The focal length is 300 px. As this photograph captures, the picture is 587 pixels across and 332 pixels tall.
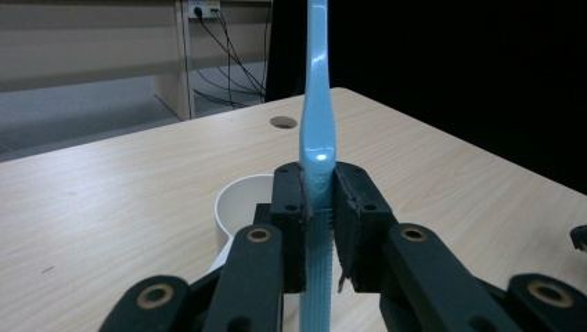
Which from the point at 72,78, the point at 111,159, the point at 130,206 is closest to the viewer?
the point at 130,206

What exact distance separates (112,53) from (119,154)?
3.913 feet

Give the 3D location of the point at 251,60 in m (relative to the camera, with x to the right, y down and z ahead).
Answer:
(-0.253, -0.632, 1.786)

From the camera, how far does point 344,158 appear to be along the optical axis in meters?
0.45

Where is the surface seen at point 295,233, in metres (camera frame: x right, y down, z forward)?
(0.000, 0.017, 0.075)

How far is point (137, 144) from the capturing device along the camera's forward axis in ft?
1.40

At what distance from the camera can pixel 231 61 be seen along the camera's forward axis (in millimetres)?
1717

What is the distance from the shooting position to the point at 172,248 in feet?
0.94

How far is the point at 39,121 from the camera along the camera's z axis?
5.162ft

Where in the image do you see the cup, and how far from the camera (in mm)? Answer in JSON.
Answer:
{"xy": [238, 204], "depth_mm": 234}

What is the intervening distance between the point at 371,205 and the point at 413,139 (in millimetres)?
494

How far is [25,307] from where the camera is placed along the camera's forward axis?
22.7 cm

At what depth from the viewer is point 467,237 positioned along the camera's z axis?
346mm

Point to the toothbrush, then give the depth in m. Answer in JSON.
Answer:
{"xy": [317, 130], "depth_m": 0.087}

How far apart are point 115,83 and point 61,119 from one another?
1.832 feet

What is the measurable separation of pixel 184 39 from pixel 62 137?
777 millimetres

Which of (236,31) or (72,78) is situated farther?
(236,31)

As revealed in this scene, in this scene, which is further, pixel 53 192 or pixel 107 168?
pixel 107 168

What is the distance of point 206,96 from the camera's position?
1949mm
